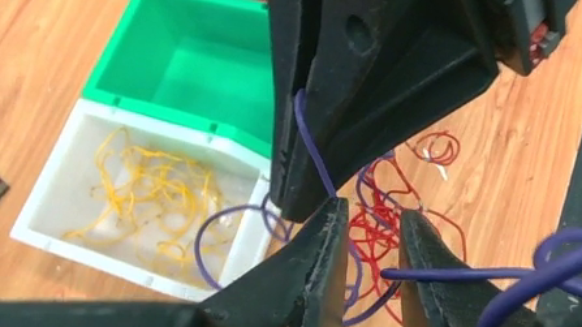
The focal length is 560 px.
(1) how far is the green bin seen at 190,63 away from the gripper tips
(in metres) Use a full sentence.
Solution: From the fingertips, the distance to the green bin seen at 190,63 comes to 0.447m.
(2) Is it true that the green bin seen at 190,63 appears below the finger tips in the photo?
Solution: No.
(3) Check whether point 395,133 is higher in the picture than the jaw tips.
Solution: Yes.
